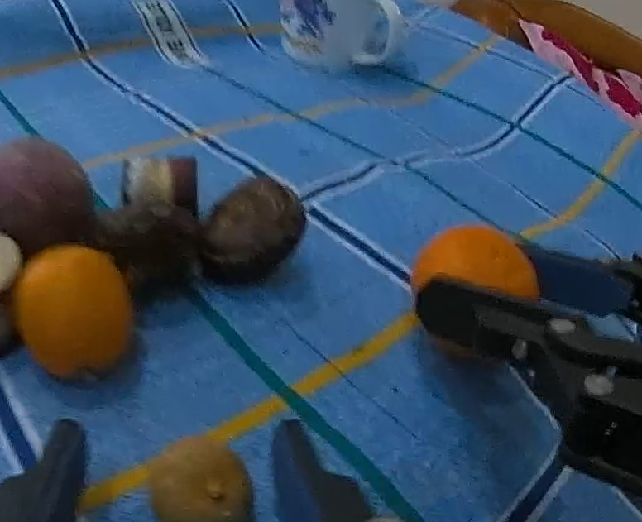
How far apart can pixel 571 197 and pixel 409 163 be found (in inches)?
5.05

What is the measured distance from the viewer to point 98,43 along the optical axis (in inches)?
13.51

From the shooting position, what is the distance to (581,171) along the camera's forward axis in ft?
1.10

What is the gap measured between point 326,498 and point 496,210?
0.704 feet

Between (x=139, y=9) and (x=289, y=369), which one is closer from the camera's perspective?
(x=289, y=369)

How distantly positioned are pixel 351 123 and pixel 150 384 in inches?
8.91

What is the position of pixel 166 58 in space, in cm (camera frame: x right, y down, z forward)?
(-11.4, -16.5, 37.0)

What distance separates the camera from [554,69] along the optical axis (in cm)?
39.9

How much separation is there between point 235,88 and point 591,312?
10.58 inches

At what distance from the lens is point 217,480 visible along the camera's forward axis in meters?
0.10

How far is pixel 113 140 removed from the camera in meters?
0.25

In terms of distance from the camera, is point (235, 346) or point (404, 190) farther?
point (404, 190)

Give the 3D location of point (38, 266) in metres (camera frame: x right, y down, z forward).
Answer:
(-0.080, 0.001, 0.129)

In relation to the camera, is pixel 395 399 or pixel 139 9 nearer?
pixel 395 399

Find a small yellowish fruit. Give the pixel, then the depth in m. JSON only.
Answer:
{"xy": [201, 502], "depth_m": 0.100}

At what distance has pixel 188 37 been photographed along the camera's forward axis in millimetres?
389

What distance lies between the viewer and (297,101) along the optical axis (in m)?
0.33

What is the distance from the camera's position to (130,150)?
0.24m
